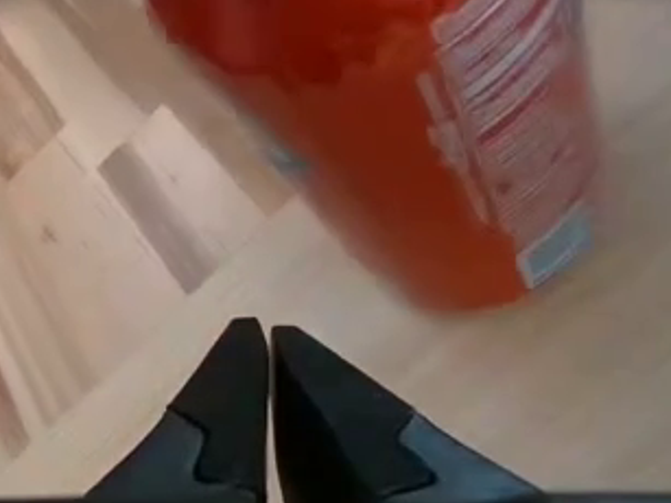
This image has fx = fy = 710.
Answer this for the image: the spot at (444,346) closer to the camera than the spot at (499,123)? (yes/no)
Answer:
no
Is the spot at (92,22) farther from the camera than the spot at (652,390)? (yes/no)
Answer:
yes
Ranking the spot at (514,232) and the spot at (503,372) by distance from the camera, which comes out farther?
Answer:
spot at (503,372)
The spot at (322,60) — depth? Report lengths in mm. Number only.
Answer:
93
